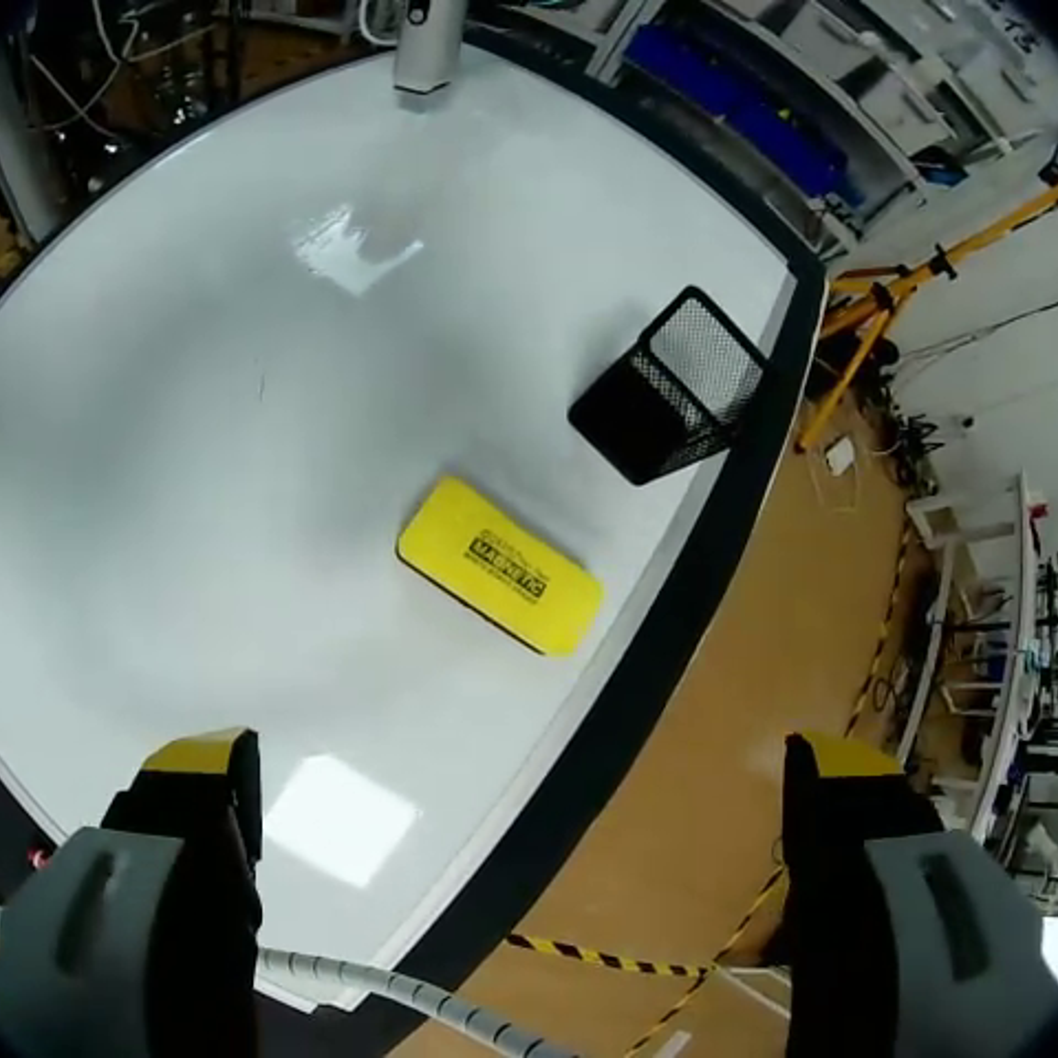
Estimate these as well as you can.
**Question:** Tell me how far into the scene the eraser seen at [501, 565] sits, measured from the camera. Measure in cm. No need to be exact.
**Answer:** 24 centimeters

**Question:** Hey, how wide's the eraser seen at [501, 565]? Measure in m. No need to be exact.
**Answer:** 0.05 meters

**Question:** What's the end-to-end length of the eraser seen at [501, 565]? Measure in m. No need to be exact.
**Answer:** 0.11 meters

